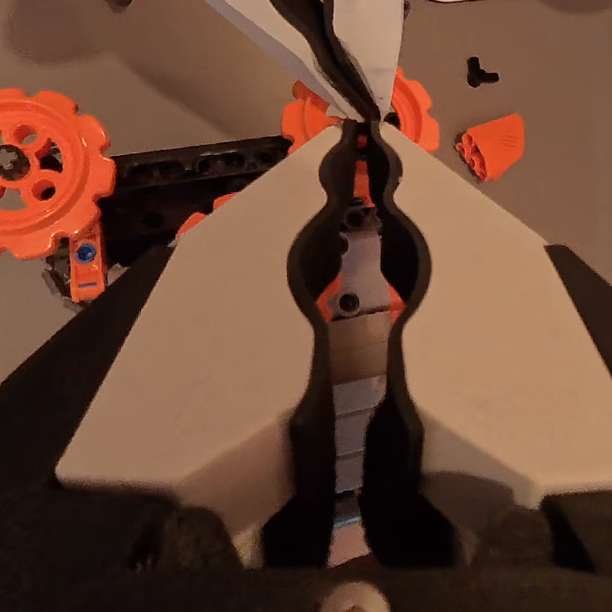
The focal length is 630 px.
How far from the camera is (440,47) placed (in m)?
0.30

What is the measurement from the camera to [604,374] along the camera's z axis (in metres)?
0.07

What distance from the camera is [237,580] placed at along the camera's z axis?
2.29 inches

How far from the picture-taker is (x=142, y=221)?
0.17 m
